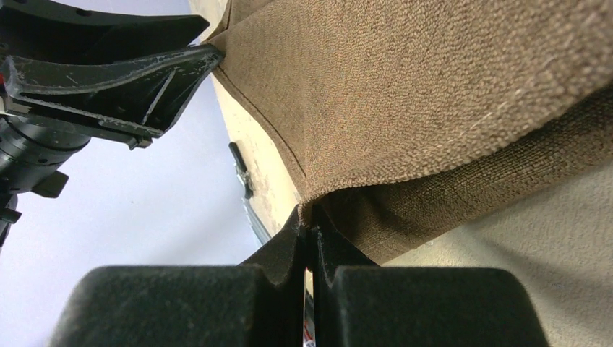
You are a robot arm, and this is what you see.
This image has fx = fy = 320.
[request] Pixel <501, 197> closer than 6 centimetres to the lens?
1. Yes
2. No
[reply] 2. No
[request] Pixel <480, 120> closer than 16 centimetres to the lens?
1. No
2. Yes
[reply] 2. Yes
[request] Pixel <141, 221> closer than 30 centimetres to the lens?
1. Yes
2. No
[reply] 2. No
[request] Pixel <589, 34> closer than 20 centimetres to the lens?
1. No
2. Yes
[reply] 2. Yes
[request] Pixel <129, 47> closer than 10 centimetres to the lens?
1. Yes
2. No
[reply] 2. No
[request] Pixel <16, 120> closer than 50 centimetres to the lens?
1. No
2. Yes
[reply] 2. Yes
